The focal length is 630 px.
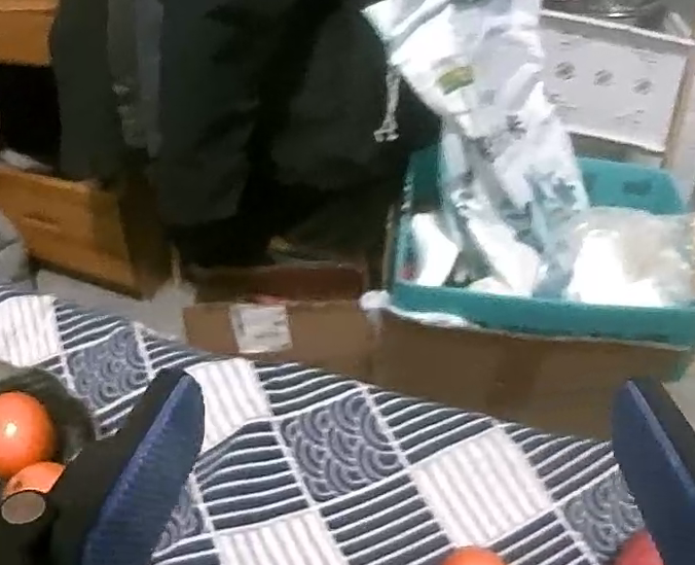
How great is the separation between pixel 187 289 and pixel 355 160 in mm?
503

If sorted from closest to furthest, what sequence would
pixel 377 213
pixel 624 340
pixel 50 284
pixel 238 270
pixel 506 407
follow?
pixel 624 340
pixel 506 407
pixel 377 213
pixel 238 270
pixel 50 284

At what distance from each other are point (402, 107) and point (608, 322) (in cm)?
32.7

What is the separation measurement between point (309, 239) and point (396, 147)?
1.107 ft

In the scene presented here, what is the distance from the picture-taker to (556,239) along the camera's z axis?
2.157 feet

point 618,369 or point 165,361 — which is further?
point 618,369

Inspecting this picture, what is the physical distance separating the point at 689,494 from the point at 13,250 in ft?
3.844

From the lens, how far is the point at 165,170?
71.5cm

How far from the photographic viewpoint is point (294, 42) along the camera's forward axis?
0.696 m

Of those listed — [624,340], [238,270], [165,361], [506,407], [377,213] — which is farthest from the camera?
[238,270]

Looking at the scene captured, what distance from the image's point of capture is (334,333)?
88.8 cm

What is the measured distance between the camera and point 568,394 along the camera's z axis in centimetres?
68.9

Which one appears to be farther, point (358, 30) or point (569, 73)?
point (569, 73)

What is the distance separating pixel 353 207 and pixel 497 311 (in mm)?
314

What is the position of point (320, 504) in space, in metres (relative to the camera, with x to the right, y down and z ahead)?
(-0.021, 0.153, 0.418)

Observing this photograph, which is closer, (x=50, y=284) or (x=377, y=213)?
(x=377, y=213)

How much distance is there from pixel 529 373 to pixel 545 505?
0.271m

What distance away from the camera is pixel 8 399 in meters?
0.417

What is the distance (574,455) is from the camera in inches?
16.77

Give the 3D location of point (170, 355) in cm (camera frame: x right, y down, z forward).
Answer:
(-14.2, 6.0, 49.4)

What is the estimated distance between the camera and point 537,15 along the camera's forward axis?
0.655 m

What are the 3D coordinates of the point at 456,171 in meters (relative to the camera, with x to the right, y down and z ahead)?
(0.115, -0.117, 0.658)

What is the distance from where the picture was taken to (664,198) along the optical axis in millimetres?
748
